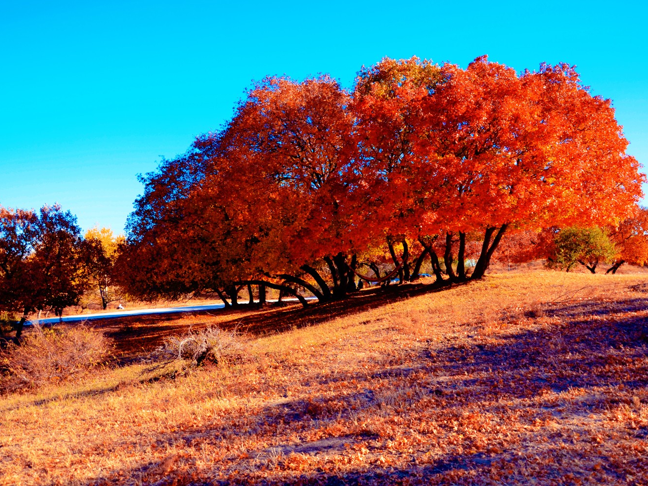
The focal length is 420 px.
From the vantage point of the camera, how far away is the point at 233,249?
21.2 m

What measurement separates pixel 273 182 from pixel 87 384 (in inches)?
489

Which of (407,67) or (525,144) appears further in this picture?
(407,67)

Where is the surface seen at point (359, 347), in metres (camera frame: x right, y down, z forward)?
(0.99, 2.93, 11.84)

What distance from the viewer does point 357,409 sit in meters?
7.28

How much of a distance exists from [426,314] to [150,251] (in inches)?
568

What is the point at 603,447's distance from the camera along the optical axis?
5.13 meters

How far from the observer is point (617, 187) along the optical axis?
18545 millimetres

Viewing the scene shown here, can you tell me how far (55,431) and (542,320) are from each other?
11.9 m

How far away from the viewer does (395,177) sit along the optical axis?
1718 centimetres

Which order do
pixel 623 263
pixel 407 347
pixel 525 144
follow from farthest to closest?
pixel 623 263 > pixel 525 144 > pixel 407 347

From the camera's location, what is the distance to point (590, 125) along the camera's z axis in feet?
61.8

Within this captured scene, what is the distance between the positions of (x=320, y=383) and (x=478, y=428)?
387cm

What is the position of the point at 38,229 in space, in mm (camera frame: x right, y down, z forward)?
(-16988, -802, 24520)

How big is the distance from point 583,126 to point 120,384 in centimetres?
2052

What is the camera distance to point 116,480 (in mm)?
5573

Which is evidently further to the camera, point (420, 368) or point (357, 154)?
point (357, 154)

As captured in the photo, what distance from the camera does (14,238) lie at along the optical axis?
23632mm

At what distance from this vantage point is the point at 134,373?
12702 mm

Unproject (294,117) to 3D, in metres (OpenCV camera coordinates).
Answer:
(-1.46, -6.09, 20.40)

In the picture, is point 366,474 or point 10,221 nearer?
point 366,474

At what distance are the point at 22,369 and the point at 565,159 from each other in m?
20.4

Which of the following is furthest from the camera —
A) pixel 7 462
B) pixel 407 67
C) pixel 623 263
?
pixel 623 263
